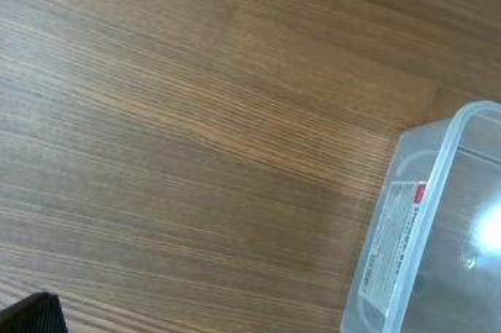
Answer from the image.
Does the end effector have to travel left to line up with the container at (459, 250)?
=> No
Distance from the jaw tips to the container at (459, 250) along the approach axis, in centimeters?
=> 22.6 centimeters
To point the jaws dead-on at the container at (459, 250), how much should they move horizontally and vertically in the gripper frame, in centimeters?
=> 12.9 centimeters to the right, 16.0 centimeters down
